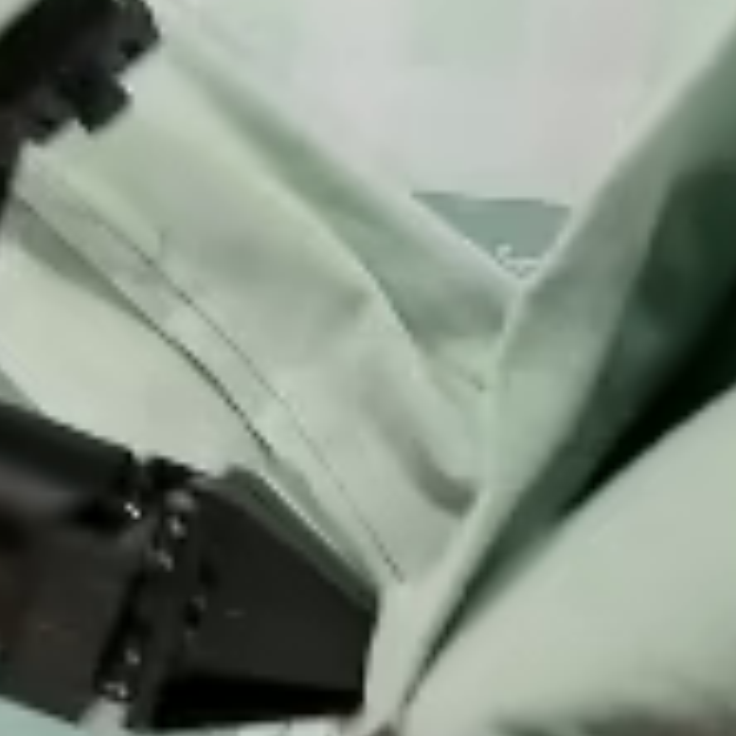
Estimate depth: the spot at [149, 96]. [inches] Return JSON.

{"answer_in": 20.9}

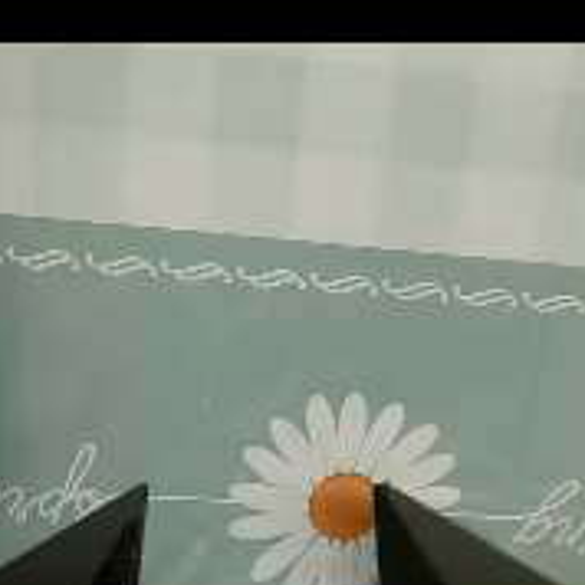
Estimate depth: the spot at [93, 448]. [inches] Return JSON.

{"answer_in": 14.5}

